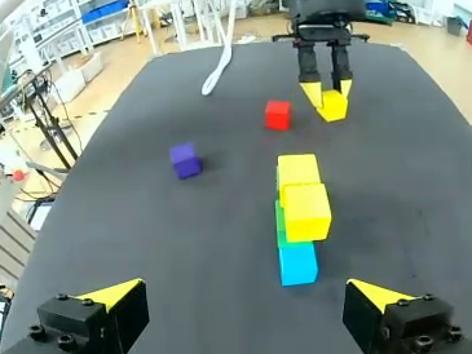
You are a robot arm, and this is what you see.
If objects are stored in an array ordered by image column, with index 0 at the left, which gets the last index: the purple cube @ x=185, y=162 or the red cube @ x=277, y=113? the red cube
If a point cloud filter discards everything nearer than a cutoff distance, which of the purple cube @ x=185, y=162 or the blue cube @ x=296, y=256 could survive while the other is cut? the purple cube
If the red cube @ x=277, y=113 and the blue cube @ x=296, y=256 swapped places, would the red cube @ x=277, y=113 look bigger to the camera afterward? yes
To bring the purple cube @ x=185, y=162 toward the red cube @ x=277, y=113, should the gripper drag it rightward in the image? yes
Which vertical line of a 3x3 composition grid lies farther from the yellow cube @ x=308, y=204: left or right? left
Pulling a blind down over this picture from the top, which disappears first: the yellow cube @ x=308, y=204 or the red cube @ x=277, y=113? the red cube
